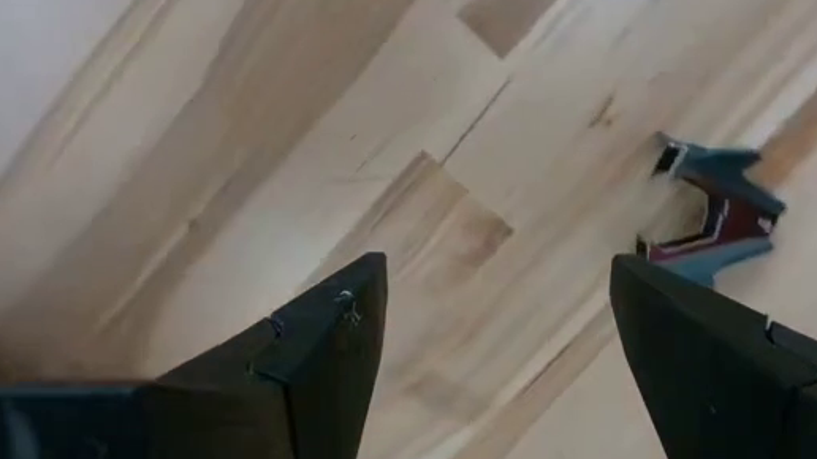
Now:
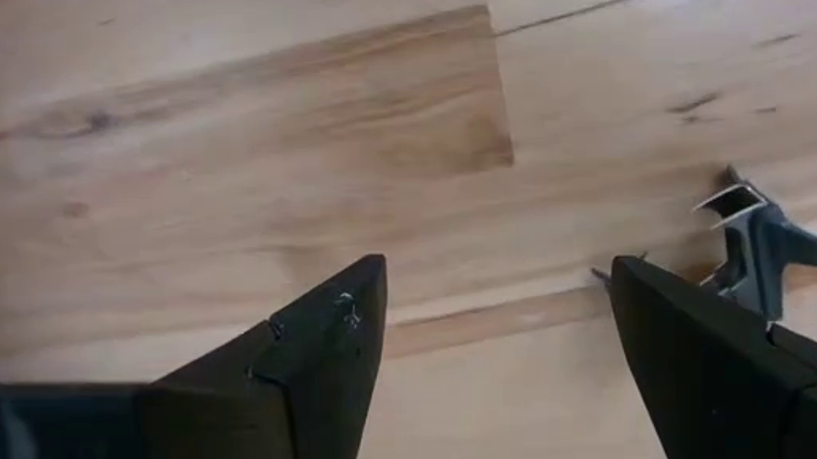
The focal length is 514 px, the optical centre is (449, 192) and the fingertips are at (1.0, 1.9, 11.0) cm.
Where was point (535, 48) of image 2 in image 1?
[472, 153]
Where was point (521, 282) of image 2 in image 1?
[579, 309]
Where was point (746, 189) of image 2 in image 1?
[670, 145]
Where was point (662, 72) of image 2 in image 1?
[564, 107]
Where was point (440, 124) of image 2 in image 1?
[447, 241]
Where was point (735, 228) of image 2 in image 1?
[686, 176]
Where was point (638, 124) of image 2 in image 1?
[576, 148]
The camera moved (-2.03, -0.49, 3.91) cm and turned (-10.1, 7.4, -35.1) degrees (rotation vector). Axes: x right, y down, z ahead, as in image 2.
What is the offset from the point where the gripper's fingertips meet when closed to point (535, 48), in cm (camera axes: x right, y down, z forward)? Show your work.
In image 1: (472, 153)
Lens distortion: small
With the camera's turn undone = (472, 153) rotated by (10.1, -7.4, 35.1) degrees = (455, 66)
Shift in x = 455 - 535 = -80 px
Pixels from centre = 455 - 449 = 6 px
Depth = (focal length · move right - pixels from centre · move ahead) / shift = (514 · (-2.03) - 6 · 3.91) / (-80) = (-1043.42 - 23.46) / (-80) = -1066.88 / (-80) = 13.3 cm
Right of the camera = (x - centre x) · depth / focal length = (535 - 449) · 13.3 / 514 = 2.2 cm
Down from the camera = (y - centre y) · depth / focal length = (48 - 192) · 13.3 / 514 = -3.7 cm
Offset = (right, down, depth) - fingertips = (2.2, -3.7, 13.3) - (1.0, 1.9, 11.0) = (1.2, -5.6, 2.3) cm
Between the fingers? no
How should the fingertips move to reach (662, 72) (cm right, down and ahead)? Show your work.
In image 1: (564, 107)
Lens distortion: small
With the camera's turn undone = (564, 107) rotated by (10.1, -7.4, 35.1) degrees = (557, 83)
Shift in x = 557 - 662 = -105 px
Pixels from centre = 557 - 449 = 108 px
Depth = (focal length · move right - pixels from centre · move ahead) / shift = (514 · (-2.03) - 108 · 3.91) / (-105) = (-1043.42 - 422.28) / (-105) = -1465.7 / (-105) = 14.0 cm
Right of the camera = (x - centre x) · depth / focal length = (662 - 449) · 14.0 / 514 = 5.8 cm
Down from the camera = (y - centre y) · depth / focal length = (72 - 192) · 14.0 / 514 = -3.3 cm
Offset = (right, down, depth) - fingertips = (5.8, -3.3, 14.0) - (1.0, 1.9, 11.0) = (4.8, -5.2, 3.0) cm
Between the fingers? no
